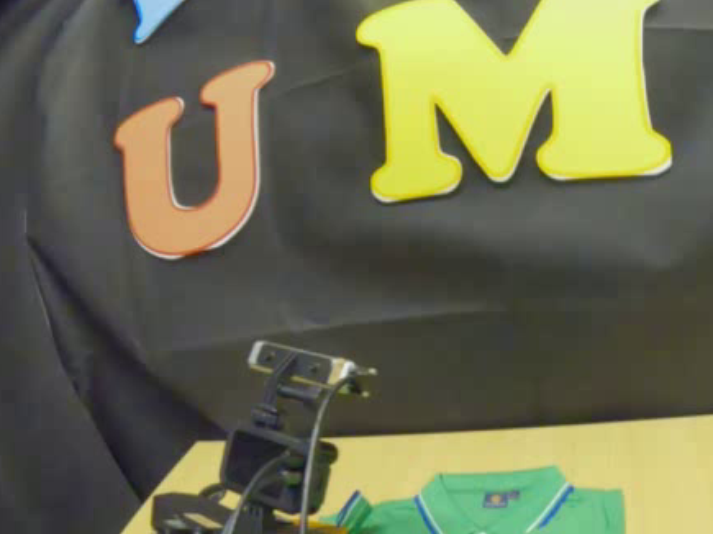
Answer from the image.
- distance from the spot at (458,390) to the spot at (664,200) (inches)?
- 15.0 in.
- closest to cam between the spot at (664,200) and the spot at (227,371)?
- The spot at (664,200).
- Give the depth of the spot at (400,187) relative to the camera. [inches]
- 25.4 in.
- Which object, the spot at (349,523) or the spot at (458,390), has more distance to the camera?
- The spot at (458,390).
